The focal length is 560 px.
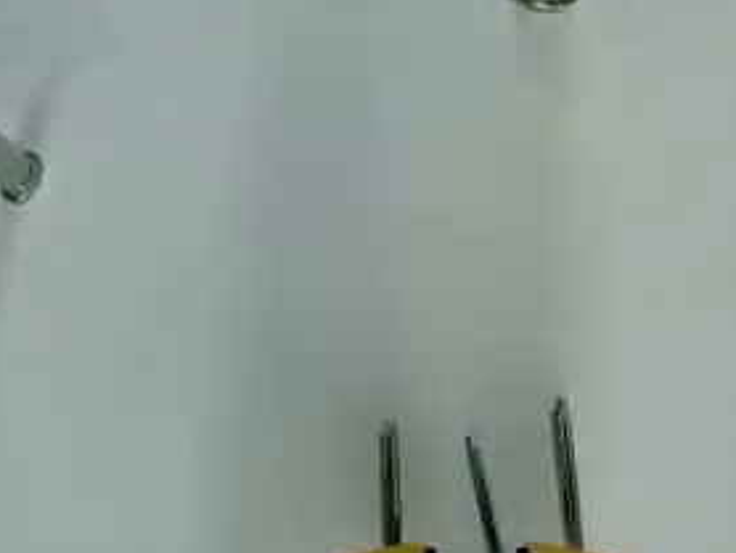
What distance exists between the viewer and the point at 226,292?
0.481 feet

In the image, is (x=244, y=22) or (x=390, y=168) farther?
(x=244, y=22)

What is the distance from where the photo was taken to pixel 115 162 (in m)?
0.162

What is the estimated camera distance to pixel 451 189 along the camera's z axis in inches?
5.91

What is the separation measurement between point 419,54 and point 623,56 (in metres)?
0.067

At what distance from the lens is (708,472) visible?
0.400ft

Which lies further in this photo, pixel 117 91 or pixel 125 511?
pixel 117 91

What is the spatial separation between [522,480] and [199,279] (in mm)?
99

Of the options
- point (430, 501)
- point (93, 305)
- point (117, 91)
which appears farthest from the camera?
point (117, 91)

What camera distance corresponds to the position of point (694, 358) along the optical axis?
5.16 inches

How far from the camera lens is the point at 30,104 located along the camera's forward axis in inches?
6.88

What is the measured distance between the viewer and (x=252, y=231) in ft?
0.496

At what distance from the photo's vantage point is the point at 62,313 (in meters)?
0.149

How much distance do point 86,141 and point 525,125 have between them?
0.140m

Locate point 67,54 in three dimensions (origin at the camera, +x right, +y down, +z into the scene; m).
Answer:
(-0.116, -0.084, 0.180)

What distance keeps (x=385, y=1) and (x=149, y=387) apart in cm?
13.9

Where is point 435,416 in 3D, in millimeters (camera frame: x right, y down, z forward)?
(16, 34, 133)

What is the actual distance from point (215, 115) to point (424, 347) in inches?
3.72

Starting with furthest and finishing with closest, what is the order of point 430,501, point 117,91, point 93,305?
point 117,91 > point 93,305 > point 430,501

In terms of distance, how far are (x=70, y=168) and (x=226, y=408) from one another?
96 millimetres

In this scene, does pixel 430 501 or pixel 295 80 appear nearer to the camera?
pixel 430 501

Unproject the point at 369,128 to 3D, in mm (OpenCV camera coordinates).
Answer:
(0, -42, 158)

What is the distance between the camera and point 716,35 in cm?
16.2
